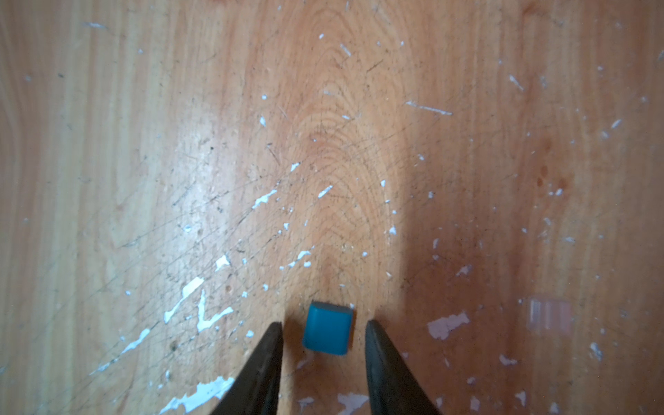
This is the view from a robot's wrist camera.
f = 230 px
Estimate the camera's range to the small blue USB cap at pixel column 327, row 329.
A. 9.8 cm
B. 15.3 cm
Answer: A.
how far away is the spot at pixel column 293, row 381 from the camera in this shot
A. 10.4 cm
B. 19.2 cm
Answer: A.
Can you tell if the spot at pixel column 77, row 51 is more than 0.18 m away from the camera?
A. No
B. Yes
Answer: A.
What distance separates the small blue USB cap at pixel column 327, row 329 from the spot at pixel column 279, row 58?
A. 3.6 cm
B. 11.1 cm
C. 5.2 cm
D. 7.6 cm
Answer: B.
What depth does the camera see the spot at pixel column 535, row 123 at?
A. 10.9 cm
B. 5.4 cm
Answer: A.
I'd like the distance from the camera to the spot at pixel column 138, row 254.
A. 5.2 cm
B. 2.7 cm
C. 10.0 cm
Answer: C.
